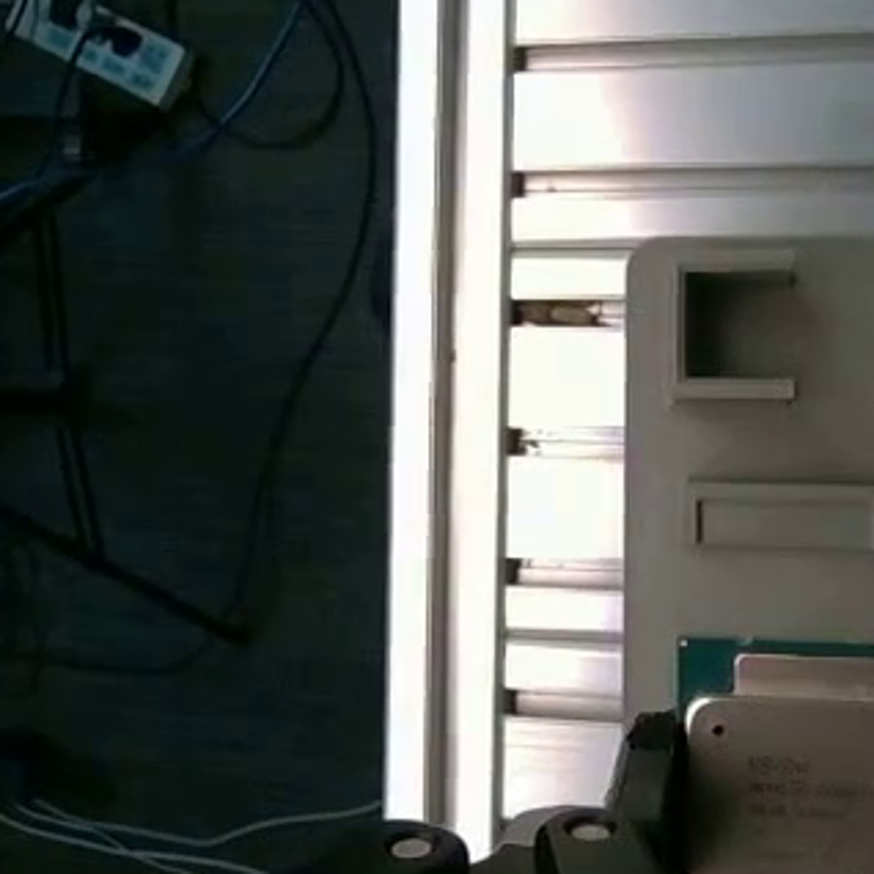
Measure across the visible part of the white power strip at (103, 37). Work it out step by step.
True size: about 7.5 cm
Edge pixels: (86, 72), (116, 13)
Size in pixels = sqrt((116 - 86)^2 + (72 - 13)^2) = 66 px
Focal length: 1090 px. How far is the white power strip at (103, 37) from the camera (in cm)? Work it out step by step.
Depth = focal length * true size / size in pixels = 1090 * 7.5 / 66 = 123.9 cm
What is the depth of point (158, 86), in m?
1.228
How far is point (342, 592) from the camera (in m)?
1.188
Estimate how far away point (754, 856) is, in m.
0.146
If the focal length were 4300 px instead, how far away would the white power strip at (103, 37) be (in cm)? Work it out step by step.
Depth = focal length * true size / size in pixels = 4300 * 7.5 / 66 = 488.6 cm
